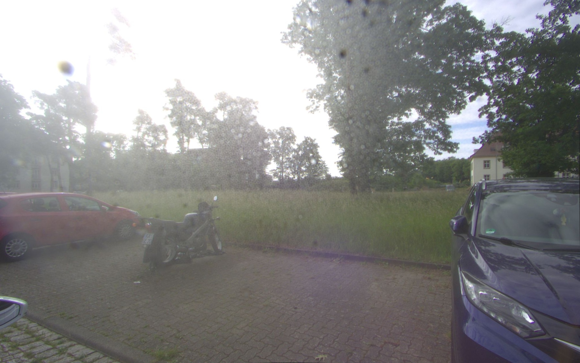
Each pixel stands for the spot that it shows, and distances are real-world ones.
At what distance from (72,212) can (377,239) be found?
764cm

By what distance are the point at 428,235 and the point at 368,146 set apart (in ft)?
51.4

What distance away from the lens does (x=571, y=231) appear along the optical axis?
3205 millimetres

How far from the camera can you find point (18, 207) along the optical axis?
6771 millimetres

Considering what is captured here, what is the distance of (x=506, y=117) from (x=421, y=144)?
81.8ft

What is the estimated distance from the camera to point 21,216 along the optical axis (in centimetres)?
675

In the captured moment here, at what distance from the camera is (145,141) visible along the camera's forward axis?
75920 millimetres

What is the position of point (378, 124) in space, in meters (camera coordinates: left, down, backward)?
(-6.29, -4.29, -21.13)

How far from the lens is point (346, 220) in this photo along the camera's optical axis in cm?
789

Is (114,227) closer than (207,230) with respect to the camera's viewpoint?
No

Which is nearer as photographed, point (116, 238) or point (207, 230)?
point (207, 230)

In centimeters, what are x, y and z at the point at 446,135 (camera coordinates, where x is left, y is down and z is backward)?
(-1308, -412, -2492)

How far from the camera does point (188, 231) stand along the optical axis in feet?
19.7

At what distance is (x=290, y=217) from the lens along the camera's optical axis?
7812mm

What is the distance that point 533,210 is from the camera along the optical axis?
4.33 metres

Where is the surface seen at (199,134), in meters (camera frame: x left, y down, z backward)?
(17.99, -9.99, -58.94)

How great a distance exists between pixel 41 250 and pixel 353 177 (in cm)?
1801

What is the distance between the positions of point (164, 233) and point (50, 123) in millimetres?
87736

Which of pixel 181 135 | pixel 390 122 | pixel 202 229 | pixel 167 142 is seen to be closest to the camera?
pixel 202 229

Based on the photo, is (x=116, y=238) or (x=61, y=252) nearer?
(x=61, y=252)

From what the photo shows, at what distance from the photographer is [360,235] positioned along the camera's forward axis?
267 inches

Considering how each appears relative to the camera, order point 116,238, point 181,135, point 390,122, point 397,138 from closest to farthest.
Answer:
point 116,238
point 397,138
point 390,122
point 181,135

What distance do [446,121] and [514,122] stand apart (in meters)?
23.5
